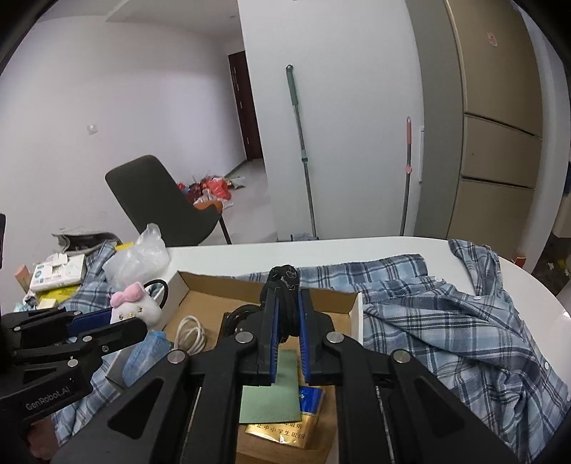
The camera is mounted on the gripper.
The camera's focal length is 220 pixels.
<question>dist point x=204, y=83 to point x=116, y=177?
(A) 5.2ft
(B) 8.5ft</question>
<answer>B</answer>
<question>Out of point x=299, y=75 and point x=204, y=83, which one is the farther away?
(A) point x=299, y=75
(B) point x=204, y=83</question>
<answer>B</answer>
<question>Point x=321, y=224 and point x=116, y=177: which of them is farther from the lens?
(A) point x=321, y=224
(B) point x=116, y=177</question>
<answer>A</answer>
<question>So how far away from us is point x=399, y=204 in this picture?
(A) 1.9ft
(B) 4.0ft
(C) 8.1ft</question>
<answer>B</answer>
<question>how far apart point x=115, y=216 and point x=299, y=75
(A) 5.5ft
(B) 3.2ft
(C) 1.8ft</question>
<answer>A</answer>
